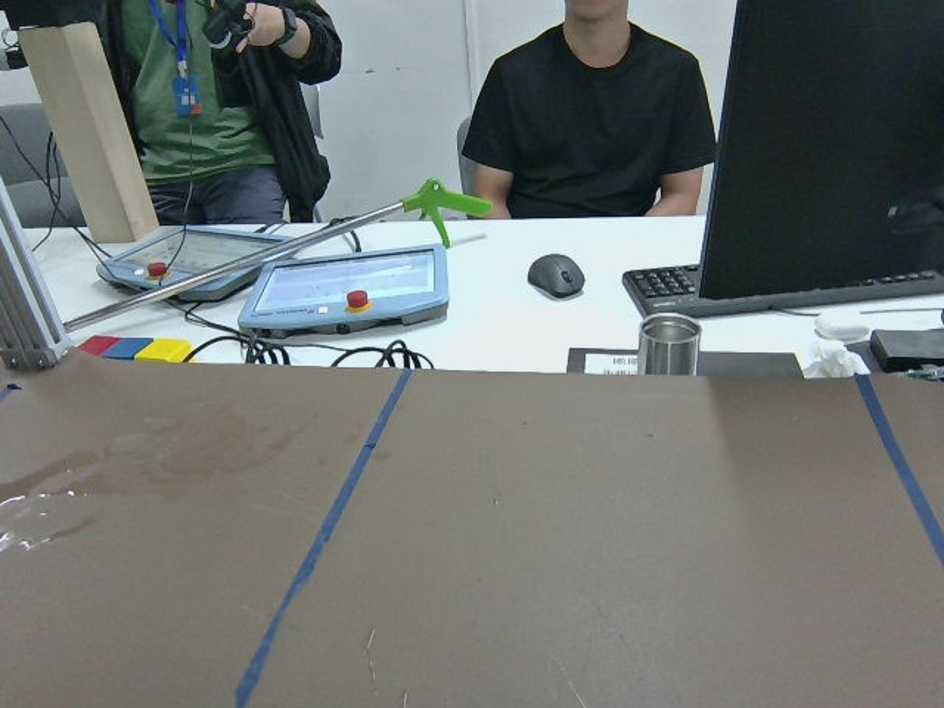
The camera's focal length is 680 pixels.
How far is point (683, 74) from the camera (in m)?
1.359
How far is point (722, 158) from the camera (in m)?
0.577
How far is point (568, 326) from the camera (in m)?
0.911
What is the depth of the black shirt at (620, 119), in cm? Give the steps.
Real size ≈ 49.6 cm
Edges: (471, 123), (710, 117)
Size in pixels = √((710 − 471)² + (123 − 117)²) = 239 px
Distance = focal length × real size / size in pixels = 680 × 49.6 / 239 = 141.1 cm
